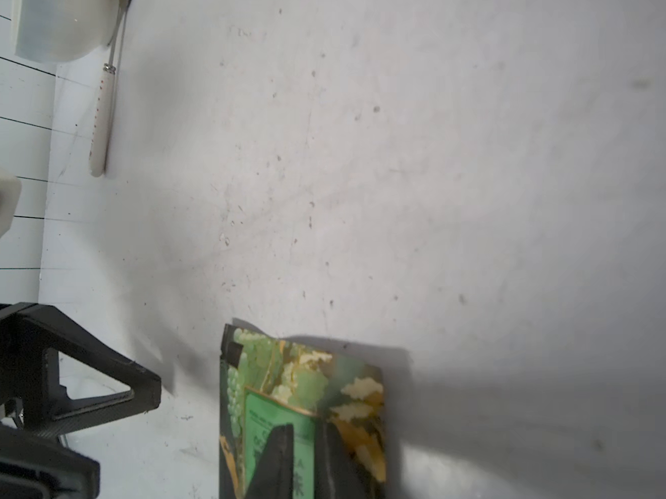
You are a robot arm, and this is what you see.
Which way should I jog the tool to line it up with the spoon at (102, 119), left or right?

left

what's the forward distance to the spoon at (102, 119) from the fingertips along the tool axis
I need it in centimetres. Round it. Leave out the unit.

24

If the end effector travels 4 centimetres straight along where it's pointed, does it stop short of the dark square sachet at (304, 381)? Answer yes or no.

no

